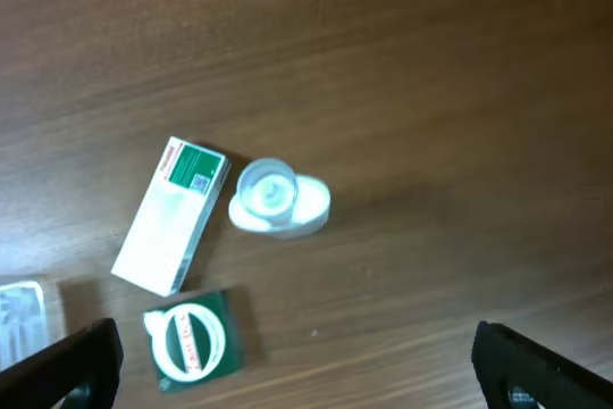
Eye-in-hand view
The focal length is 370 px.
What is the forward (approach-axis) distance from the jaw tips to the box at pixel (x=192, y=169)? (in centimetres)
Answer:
21 centimeters
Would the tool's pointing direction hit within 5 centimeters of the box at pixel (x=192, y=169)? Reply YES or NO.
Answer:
NO
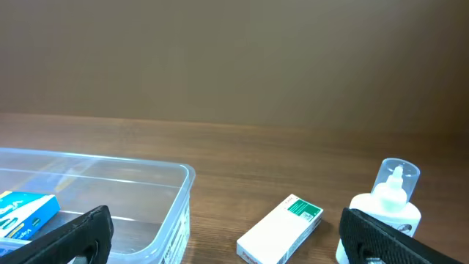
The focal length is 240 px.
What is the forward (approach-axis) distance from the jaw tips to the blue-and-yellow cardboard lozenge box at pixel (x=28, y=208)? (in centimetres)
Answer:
16 centimeters
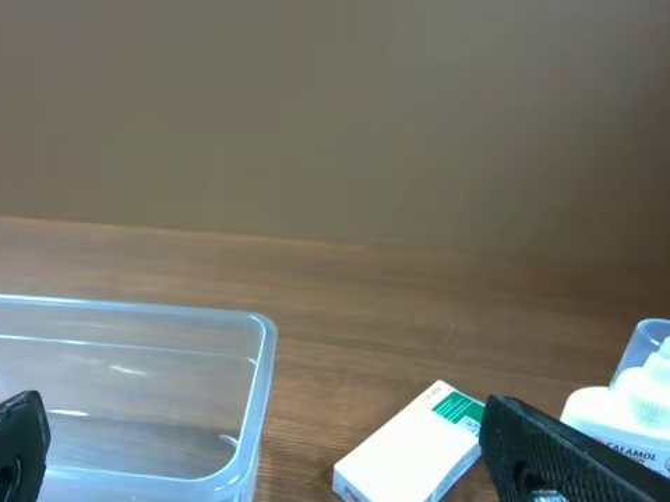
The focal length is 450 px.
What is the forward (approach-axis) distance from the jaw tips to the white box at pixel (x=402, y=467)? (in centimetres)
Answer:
12 centimeters
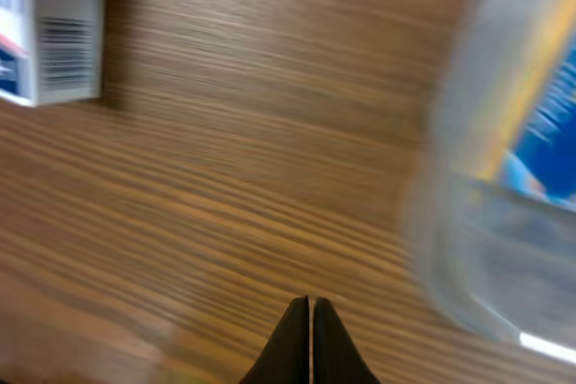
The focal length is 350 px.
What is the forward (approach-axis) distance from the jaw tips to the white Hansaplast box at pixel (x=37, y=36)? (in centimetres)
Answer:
7 centimeters
